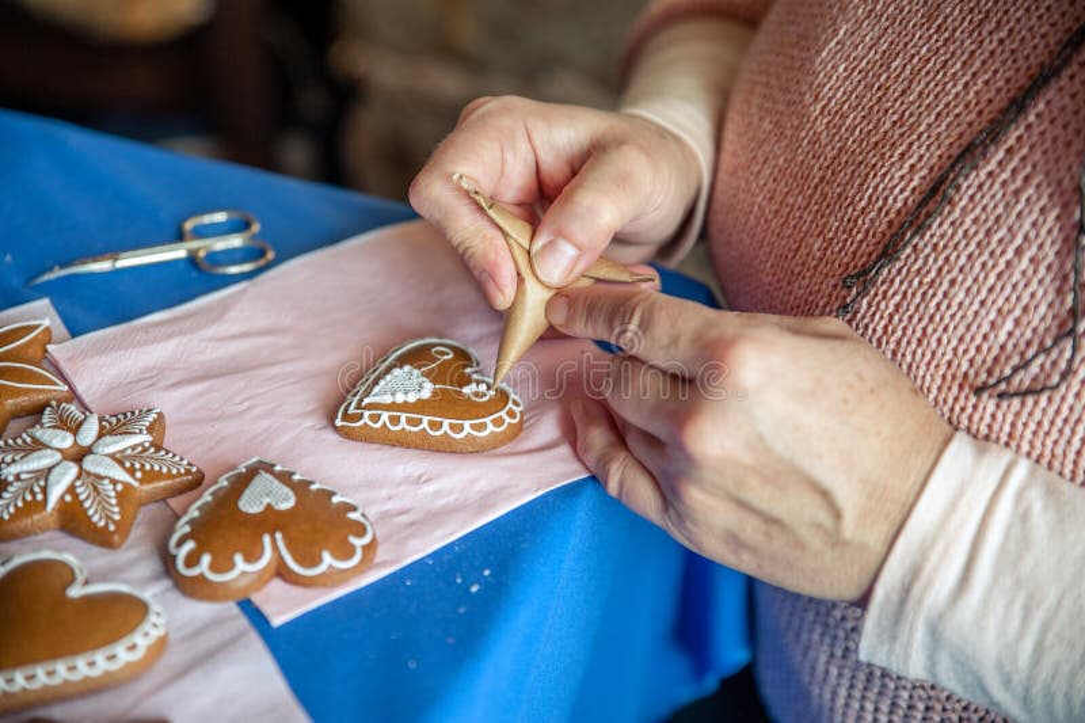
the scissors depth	20in
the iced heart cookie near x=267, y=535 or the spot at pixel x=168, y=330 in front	The iced heart cookie near x=267, y=535
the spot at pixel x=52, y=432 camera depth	16in
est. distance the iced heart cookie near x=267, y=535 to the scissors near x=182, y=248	6in
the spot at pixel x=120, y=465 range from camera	16in
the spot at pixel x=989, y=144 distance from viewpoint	16in
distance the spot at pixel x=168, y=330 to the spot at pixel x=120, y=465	3in
